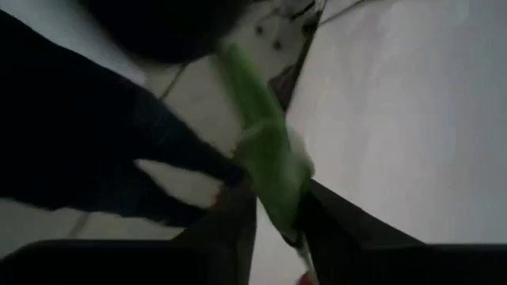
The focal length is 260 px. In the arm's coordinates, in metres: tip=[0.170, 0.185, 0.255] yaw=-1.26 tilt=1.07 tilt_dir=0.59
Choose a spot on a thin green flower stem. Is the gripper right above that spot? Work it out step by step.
Thin green flower stem: at (265, 150)
Spot straight below the gripper: (280, 187)
Gap right in the picture ≈ 0.007 m, after correcting for the viewing angle (in raw pixels, the point is left of the landing spot)
Gap up in the picture ≈ -0.002 m
Picture right, in the arm's axes = (cos(yaw), sin(yaw)) = (cos(-1.26), sin(-1.26)) = (0.306, -0.952)
Picture up, in the arm's axes = (-sin(yaw), cos(yaw)) = (0.952, 0.306)
Move = gap right · picture right + gap up · picture up = 0.007 · (0.306, -0.952) + (-0.002) · (0.952, 0.306) = (0.000, -0.007) m
Goal = tip + move = (0.170, 0.185) + (0.000, -0.007) = (0.170, 0.178) m
Length of the move = √(0.000² + (-0.007)²) = 0.007 m
Lined up (within 0.02 m)? 0.007 < 0.02, so yes
